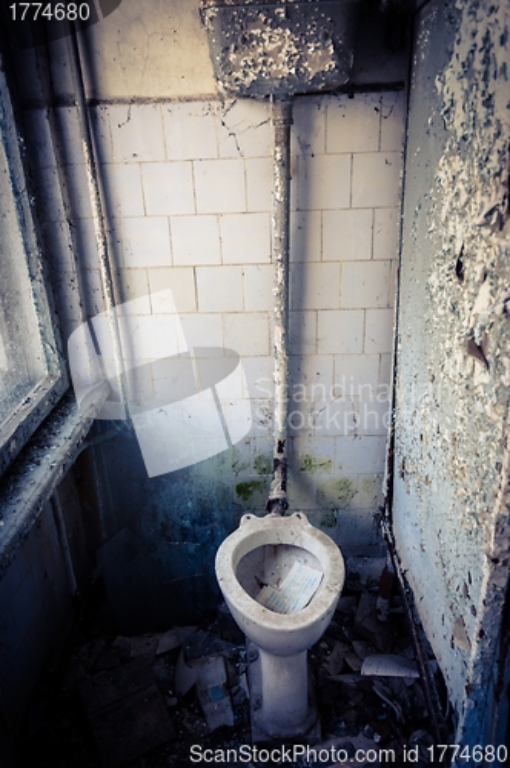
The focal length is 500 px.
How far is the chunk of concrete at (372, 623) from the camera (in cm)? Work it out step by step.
Opposite edges: (360, 594), (389, 650)
Real size ≈ 26.6 cm
Size in pixels = sqrt((389 - 360)^2 + (650 - 594)^2) = 63 px
Distance from the camera = focal length * real size / size in pixels = 500 * 26.6 / 63 = 211.1 cm
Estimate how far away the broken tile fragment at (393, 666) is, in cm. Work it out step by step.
Opposite edges: (361, 666), (418, 668)
Real size ≈ 22.5 cm
Size in pixels = sqrt((418 - 361)^2 + (668 - 666)^2) = 57 px
Distance from the camera = focal length * real size / size in pixels = 500 * 22.5 / 57 = 197.4 cm
